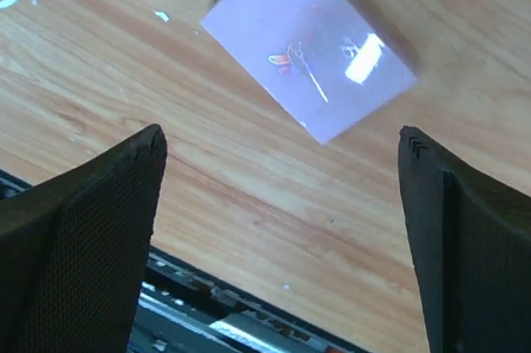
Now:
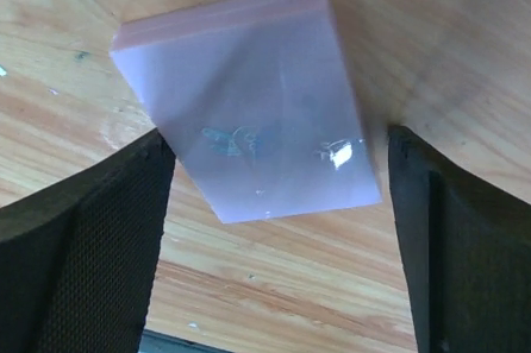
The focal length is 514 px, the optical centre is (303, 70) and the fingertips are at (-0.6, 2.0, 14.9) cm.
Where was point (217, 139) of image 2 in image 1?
[282, 64]
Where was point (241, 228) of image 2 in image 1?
[322, 161]
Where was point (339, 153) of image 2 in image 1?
[365, 48]
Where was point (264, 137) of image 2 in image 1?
[306, 48]
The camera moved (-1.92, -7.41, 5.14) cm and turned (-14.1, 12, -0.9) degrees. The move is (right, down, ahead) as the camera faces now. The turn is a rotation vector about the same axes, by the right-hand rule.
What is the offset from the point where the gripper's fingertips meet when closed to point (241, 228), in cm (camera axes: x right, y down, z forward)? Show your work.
Same point in image 1: (322, 161)
Lens distortion: small
Without the rotation = (322, 161) rotated by (14.1, -12, 0.9) degrees = (213, 33)
Disparity in y = 33 - 228 = -195 px
Pixels from centre = 33 - 70 = -37 px
Depth = (focal length * move down - pixels from centre * move ahead) / disparity = (514 * (-7.41) - (-37) * 5.14) / (-195) = (-3808.74 - (-190.18)) / (-195) = -3618.56 / (-195) = 18.6 cm
Right of the camera = (x - centre x) * depth / focal length = (241 - 303) * 18.6 / 514 = -2.2 cm
Down from the camera = (y - centre y) * depth / focal length = (228 - 70) * 18.6 / 514 = 5.7 cm
From the fingertips = (right, down, depth) - fingertips = (-2.2, 5.7, 18.6) - (-0.6, 2.0, 14.9) = (-1.6, 3.7, 3.7) cm
Between the fingers? no
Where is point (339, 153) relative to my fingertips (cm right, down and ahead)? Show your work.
Same point in image 1: (365, 48)
Lens distortion: small
Without the rotation = (365, 48) rotated by (14.1, -12, 0.9) degrees = (258, -83)
Disparity in y = -83 - 153 = -236 px
Pixels from centre = -83 - 70 = -153 px
Depth = (focal length * move down - pixels from centre * move ahead) / disparity = (514 * (-7.41) - (-153) * 5.14) / (-236) = (-3808.74 - (-786.42)) / (-236) = -3022.32 / (-236) = 12.8 cm
Right of the camera = (x - centre x) * depth / focal length = (339 - 303) * 12.8 / 514 = 0.9 cm
Down from the camera = (y - centre y) * depth / focal length = (153 - 70) * 12.8 / 514 = 2.1 cm
From the fingertips = (right, down, depth) - fingertips = (0.9, 2.1, 12.8) - (-0.6, 2.0, 14.9) = (1.5, 0.1, -2.1) cm
Between the fingers? maybe
